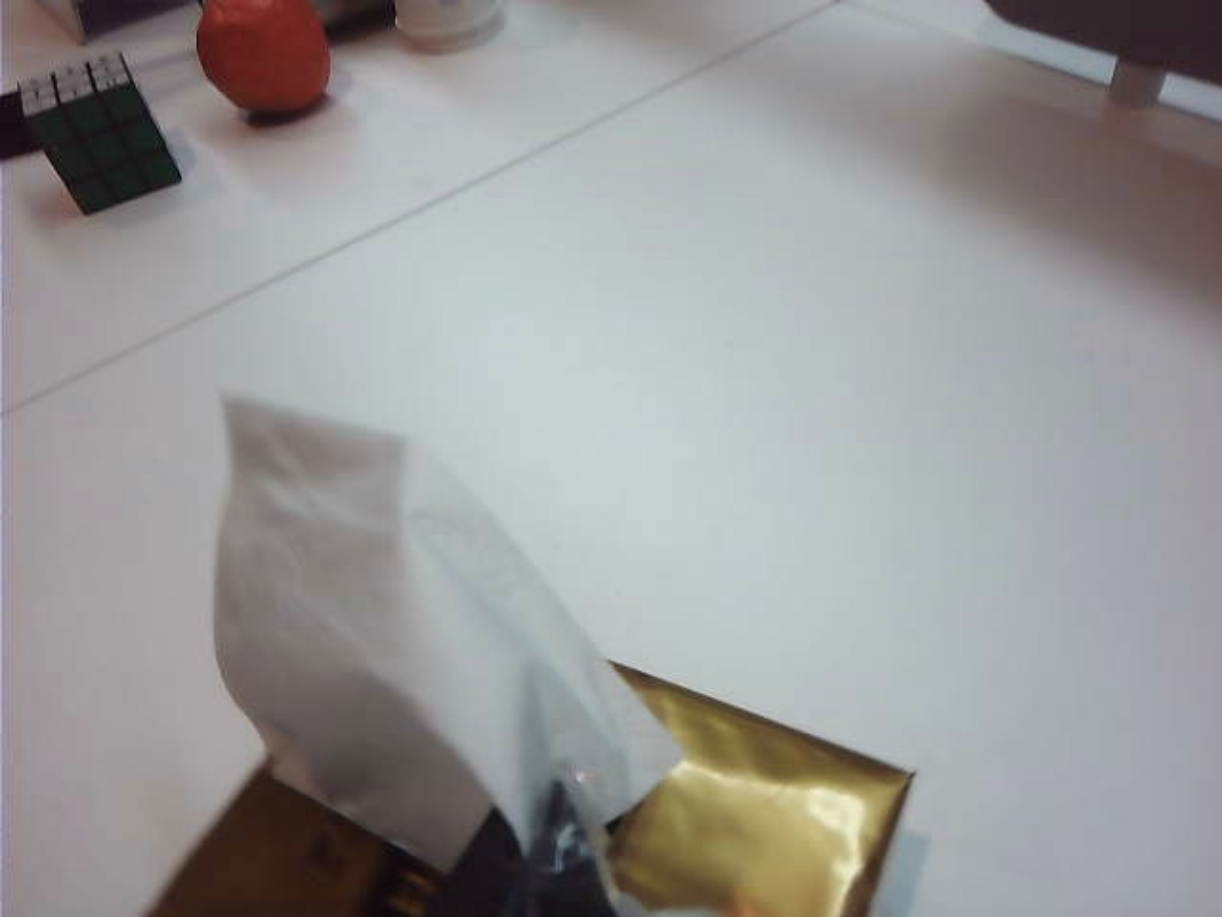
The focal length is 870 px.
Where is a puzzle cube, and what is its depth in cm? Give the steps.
Pixel: (100, 128)
Endpoints: (64, 66), (130, 200)
Span in the image = sqrt((130 - 64)^2 + (200 - 66)^2) = 149 px
Actual span ≈ 7.9 cm
Distance from the camera = focal length * actual span / span in the image = 870 * 7.9 / 149 = 46.1 cm
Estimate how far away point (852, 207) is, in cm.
41.0
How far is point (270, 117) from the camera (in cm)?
54.8
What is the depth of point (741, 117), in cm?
47.7
